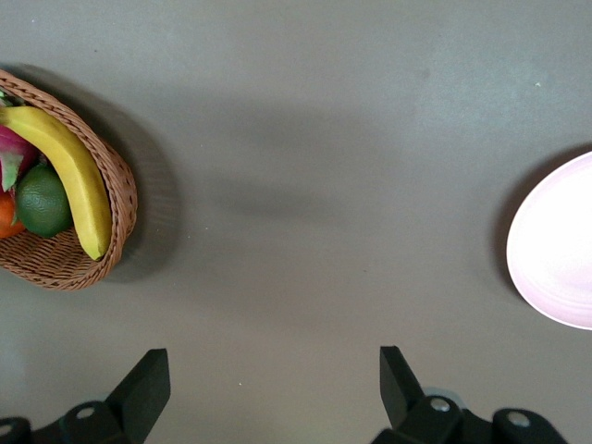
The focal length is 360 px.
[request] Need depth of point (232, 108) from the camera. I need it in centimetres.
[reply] 41 centimetres
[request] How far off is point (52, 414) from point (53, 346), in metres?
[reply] 0.16 metres
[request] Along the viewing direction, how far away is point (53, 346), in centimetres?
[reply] 59 centimetres
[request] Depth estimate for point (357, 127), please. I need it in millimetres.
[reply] 390 millimetres
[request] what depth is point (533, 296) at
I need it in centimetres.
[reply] 39 centimetres
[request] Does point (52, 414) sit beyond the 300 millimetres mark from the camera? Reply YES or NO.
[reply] YES
